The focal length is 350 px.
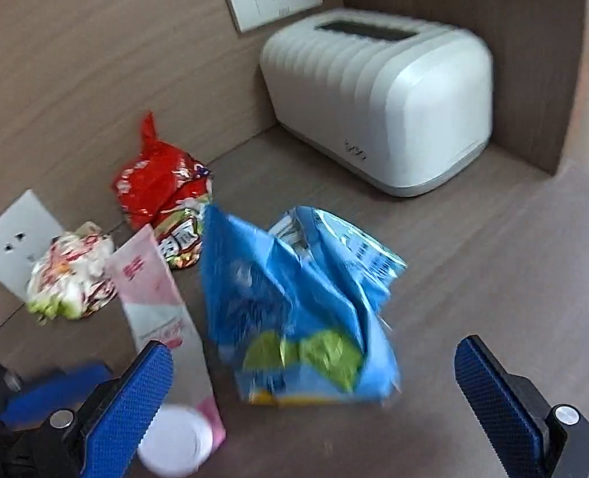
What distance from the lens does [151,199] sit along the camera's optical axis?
23.1cm

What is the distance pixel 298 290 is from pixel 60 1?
10.01 inches

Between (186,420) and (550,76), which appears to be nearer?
(186,420)

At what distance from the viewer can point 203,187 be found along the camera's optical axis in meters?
0.246

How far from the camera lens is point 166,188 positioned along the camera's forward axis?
0.229 metres

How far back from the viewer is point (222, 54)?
0.259 m

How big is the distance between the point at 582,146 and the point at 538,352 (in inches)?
15.01

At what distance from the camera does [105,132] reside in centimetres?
24.4

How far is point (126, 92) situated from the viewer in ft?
0.774

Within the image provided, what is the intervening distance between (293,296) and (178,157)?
0.155m

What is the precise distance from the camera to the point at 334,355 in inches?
4.81

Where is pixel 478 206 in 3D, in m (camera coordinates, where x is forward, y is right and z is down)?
(0.207, 0.120, -0.022)

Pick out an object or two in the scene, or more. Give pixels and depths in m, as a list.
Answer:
- table (572, 273): 0.158 m
- blue snack bag (303, 307): 0.124 m

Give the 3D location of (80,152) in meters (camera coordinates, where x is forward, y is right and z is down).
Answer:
(0.240, -0.173, -0.070)

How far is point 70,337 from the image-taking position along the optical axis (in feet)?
0.746

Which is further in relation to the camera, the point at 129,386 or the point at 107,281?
the point at 107,281

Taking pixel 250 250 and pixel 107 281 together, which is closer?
pixel 250 250

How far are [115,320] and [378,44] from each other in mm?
255
